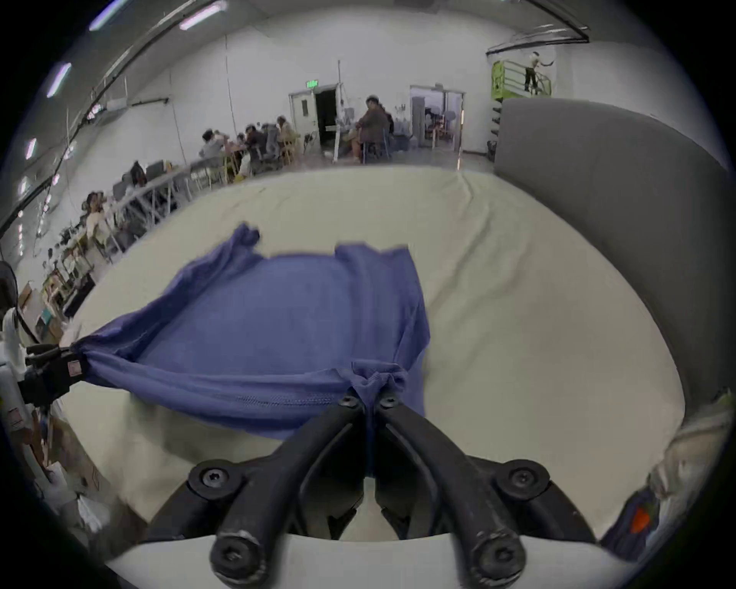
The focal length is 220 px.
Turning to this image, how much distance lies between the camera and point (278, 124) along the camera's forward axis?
12.835 ft

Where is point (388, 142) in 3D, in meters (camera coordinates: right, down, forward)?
(0.395, -2.973, 3.595)

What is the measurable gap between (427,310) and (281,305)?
0.642ft

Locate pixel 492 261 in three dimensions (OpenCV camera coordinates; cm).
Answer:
(24.8, -6.6, 38.6)

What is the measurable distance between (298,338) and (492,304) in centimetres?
28.0

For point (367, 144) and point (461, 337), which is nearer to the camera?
point (461, 337)

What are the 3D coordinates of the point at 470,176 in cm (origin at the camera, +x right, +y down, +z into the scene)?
(52.8, -60.9, 94.0)

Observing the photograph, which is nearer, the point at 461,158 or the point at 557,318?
the point at 557,318

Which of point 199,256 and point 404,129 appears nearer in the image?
point 199,256

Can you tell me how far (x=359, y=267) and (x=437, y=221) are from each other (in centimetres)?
30.0

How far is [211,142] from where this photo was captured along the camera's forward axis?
2910 millimetres

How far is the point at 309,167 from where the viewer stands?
372.9 cm

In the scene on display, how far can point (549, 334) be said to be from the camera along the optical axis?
252 millimetres

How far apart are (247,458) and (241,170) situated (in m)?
5.137

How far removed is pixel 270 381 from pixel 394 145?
6.108m

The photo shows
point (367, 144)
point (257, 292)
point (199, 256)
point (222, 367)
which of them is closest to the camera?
point (222, 367)

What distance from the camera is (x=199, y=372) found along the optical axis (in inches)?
6.85

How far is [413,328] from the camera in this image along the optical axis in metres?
0.253

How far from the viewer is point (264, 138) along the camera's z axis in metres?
3.314

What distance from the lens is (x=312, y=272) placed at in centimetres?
31.3

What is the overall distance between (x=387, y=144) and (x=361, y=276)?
4444 mm

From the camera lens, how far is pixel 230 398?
0.152 meters

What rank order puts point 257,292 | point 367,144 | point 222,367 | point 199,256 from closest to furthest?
point 222,367, point 257,292, point 199,256, point 367,144
